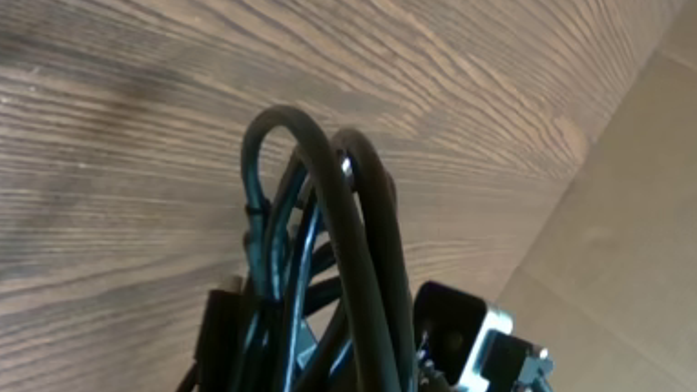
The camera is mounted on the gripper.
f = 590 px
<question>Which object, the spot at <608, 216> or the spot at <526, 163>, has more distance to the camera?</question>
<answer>the spot at <608, 216></answer>
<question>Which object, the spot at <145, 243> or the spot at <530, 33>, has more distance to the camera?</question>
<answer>the spot at <530, 33></answer>
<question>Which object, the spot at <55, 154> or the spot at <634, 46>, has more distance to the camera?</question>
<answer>the spot at <634, 46></answer>
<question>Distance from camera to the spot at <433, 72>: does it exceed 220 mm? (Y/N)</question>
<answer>Y</answer>
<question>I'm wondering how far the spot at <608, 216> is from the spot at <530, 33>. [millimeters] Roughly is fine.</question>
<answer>480 mm</answer>
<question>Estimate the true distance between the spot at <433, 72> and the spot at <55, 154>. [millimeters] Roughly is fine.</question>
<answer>244 mm</answer>
